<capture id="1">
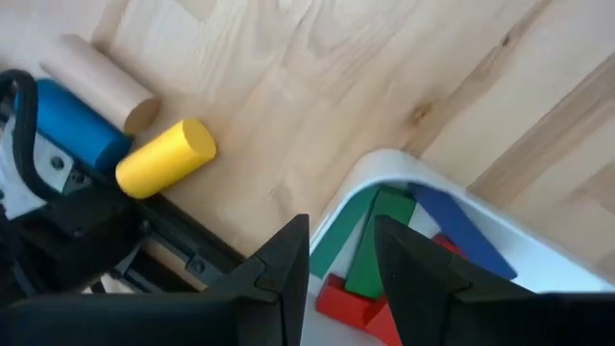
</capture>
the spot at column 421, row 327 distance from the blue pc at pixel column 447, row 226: 11.4cm
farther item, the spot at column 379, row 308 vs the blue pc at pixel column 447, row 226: the spot at column 379, row 308
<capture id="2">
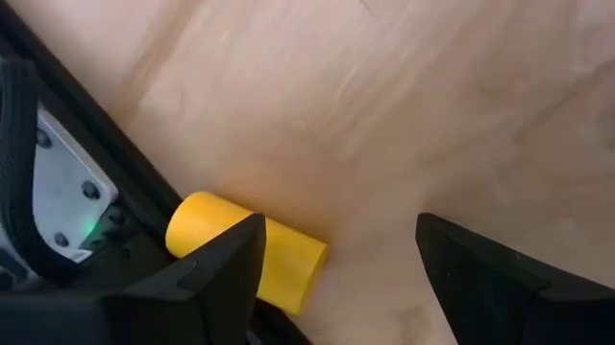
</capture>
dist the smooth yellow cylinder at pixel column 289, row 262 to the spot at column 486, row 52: 9.3cm
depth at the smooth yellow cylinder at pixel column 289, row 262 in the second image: 11.7cm
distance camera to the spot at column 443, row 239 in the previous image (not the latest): 19.3cm
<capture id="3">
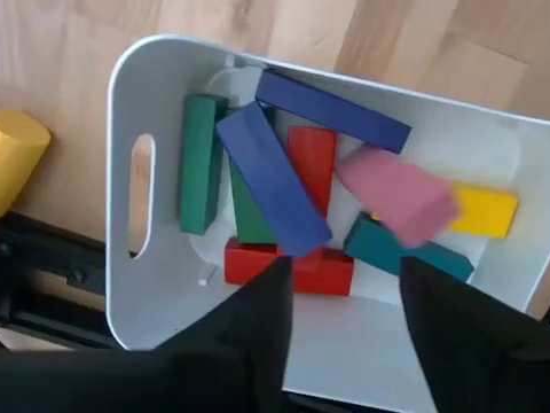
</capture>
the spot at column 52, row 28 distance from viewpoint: 21.0cm
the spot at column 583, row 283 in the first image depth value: 19.7cm
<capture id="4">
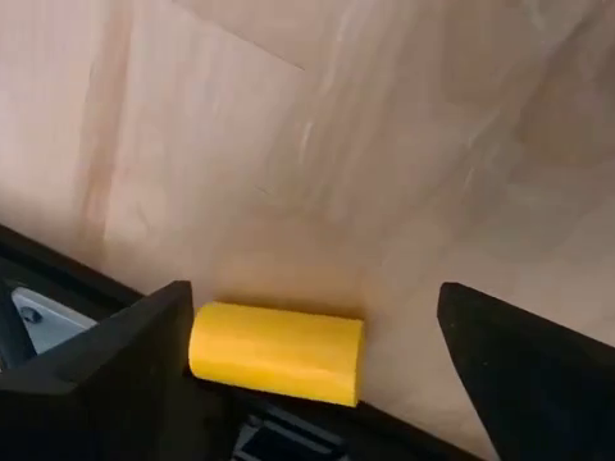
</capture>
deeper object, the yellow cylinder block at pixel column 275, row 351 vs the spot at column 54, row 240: the spot at column 54, row 240
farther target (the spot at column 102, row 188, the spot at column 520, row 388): the spot at column 102, row 188
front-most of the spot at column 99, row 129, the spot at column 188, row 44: the spot at column 188, row 44
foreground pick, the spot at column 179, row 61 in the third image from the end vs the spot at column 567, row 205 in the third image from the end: the spot at column 567, row 205 in the third image from the end
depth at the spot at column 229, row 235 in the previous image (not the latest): 23.1cm
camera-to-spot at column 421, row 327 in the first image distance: 6.9cm
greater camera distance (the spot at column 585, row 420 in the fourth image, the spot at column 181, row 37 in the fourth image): the spot at column 181, row 37 in the fourth image
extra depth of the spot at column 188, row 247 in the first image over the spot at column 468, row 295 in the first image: 16.2cm
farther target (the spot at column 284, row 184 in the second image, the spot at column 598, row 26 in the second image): the spot at column 284, row 184 in the second image
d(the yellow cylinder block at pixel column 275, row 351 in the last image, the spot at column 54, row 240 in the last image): 11.0cm
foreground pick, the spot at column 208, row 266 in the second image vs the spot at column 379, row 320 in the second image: the spot at column 208, row 266 in the second image
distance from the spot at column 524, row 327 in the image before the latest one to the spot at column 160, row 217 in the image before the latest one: 16.6cm
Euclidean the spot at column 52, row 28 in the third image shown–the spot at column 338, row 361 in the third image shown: 23.3cm
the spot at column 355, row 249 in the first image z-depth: 20.8cm
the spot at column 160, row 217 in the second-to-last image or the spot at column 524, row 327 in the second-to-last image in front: the spot at column 524, row 327 in the second-to-last image
